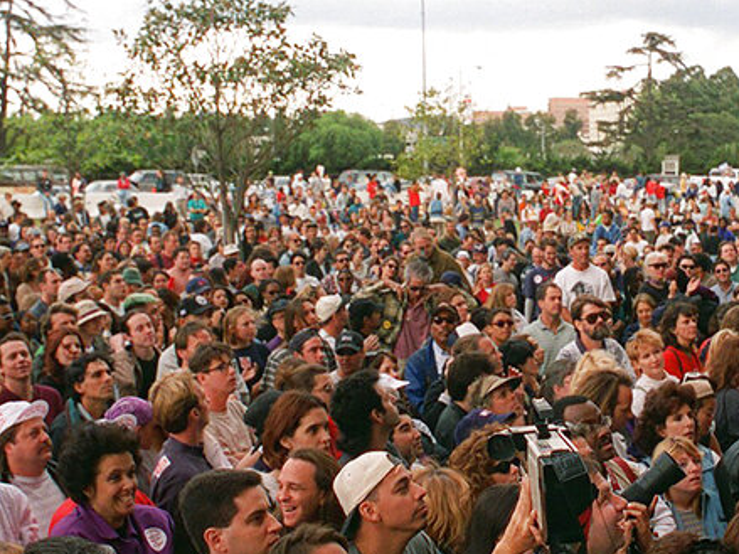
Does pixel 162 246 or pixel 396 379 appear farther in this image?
pixel 162 246

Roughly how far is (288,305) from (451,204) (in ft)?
85.5

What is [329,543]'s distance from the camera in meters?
3.56

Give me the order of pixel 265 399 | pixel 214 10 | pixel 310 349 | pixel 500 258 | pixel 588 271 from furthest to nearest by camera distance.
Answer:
1. pixel 214 10
2. pixel 500 258
3. pixel 588 271
4. pixel 310 349
5. pixel 265 399

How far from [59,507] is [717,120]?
252 feet

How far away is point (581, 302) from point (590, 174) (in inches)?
1922

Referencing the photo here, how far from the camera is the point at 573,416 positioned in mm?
5629

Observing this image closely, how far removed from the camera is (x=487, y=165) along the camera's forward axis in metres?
58.2

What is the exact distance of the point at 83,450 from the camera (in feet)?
16.1

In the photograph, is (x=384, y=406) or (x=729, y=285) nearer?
(x=384, y=406)

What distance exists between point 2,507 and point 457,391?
8.93 feet

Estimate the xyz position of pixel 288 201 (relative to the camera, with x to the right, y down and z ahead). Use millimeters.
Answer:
(-2488, -2333, 36940)

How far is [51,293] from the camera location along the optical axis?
11752 millimetres

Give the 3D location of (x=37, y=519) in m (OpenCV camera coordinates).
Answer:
(-1.56, 1.14, 5.56)

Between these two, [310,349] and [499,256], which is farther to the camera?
[499,256]

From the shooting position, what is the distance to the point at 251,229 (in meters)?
24.3

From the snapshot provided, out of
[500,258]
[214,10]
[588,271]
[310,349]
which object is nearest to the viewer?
[310,349]

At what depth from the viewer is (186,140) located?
23571 millimetres

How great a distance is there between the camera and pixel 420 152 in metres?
42.6

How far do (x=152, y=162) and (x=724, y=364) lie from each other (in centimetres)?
2002

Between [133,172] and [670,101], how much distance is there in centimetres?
4327

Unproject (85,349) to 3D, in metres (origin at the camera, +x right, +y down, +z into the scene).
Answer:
(-1.98, 0.51, 8.29)

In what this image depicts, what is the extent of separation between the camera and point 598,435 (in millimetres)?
5568
